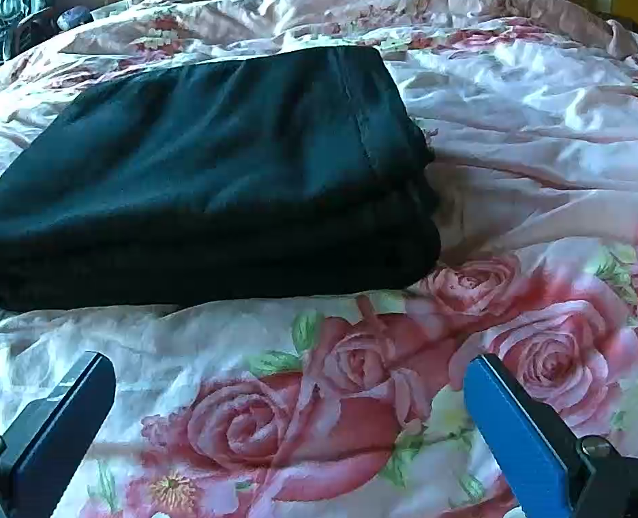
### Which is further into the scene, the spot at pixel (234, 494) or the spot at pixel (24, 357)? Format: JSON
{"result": "spot at pixel (24, 357)"}

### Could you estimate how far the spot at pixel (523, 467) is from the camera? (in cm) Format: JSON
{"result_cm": 7.5}

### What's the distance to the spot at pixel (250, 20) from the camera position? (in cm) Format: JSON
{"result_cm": 60.7}

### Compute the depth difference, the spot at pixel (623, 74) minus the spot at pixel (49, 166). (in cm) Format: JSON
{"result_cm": 9.2}

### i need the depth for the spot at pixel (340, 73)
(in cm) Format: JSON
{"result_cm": 28.1}

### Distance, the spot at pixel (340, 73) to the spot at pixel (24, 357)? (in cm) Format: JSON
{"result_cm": 27.7}

